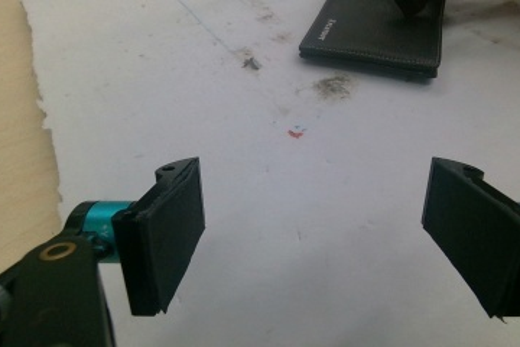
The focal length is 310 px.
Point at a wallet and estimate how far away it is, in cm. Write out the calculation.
Pixel: (376, 36)
Edges: (307, 30), (441, 39)
Span in pixels = √((441 − 307)² + (39 − 30)²) = 134 px
Physical span ≈ 9.8 cm
Distance = focal length × physical span ÷ span in pixels = 310 × 9.8 ÷ 134 = 22.7 cm
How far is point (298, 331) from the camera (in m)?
0.123
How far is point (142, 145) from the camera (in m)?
0.186
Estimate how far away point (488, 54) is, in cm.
23.9
